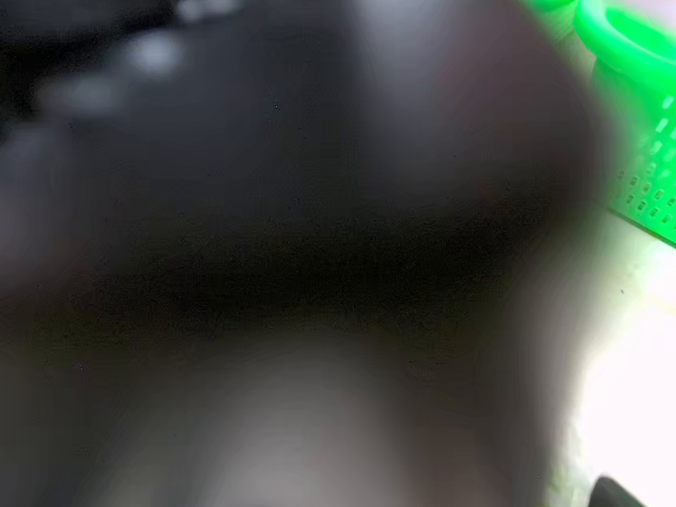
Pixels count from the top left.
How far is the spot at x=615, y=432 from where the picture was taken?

0.165 meters

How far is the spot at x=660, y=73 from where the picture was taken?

0.170 meters

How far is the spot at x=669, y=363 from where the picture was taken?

0.185 meters

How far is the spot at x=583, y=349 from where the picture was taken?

0.191 meters

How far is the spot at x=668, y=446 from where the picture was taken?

0.160 meters

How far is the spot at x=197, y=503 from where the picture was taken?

0.093 meters

